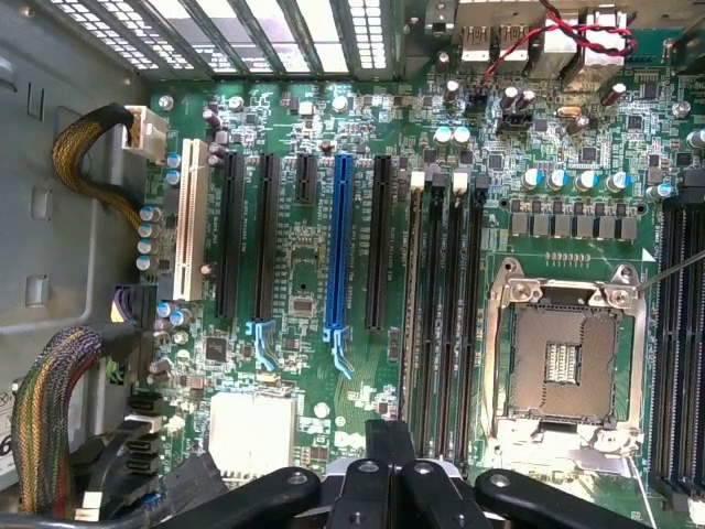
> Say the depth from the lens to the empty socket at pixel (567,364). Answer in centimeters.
about 22 centimeters
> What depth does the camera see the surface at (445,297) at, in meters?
about 0.23 meters
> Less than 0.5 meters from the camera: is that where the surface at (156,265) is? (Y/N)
Y
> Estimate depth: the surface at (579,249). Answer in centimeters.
about 22 centimeters
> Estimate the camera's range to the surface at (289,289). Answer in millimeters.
about 238 millimeters
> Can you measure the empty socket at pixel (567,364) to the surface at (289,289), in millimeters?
about 150 millimeters
